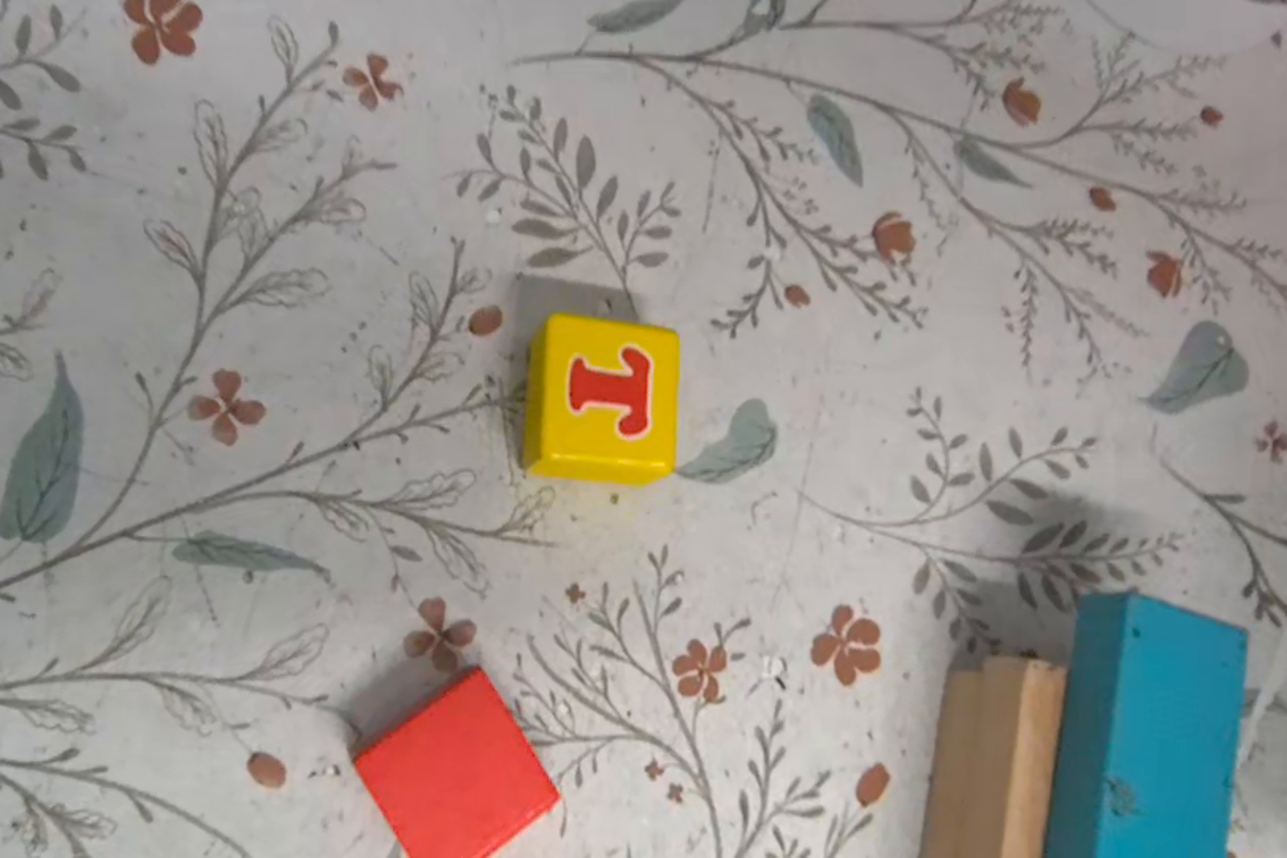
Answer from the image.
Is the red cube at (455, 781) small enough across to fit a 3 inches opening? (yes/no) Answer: Yes.
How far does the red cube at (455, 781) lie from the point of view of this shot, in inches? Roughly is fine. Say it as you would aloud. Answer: Eight inches.
